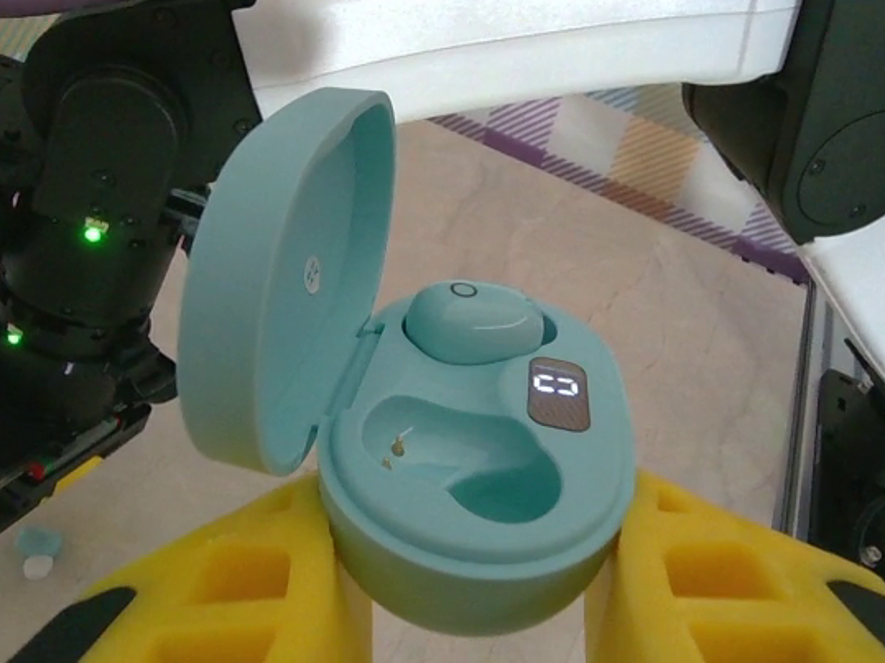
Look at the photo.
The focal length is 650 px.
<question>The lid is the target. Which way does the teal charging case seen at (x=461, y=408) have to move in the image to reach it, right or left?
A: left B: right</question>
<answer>A</answer>
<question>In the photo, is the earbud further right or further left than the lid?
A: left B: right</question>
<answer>B</answer>
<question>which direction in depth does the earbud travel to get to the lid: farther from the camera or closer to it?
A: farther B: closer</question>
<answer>B</answer>
